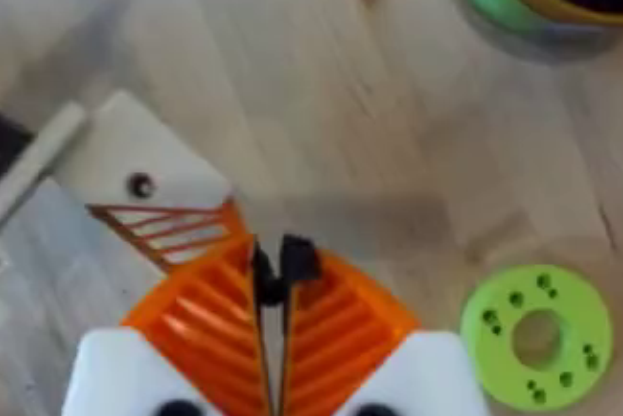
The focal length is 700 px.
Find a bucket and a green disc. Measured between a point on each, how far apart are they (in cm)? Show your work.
Bucket: at (514, 0), depth ≈ 35.6 cm
Green disc: at (541, 292), depth ≈ 41.7 cm
Gap across the image ≈ 15.7 cm
Depth gap = 41.7 − 35.6 = 6.1 cm
Distance = √(gap across the image² + depth gap²) = √(15.7² + 6.1²) = 16.8 cm
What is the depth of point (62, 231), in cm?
42.1
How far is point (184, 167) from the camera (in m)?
0.251
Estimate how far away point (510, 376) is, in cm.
41.5
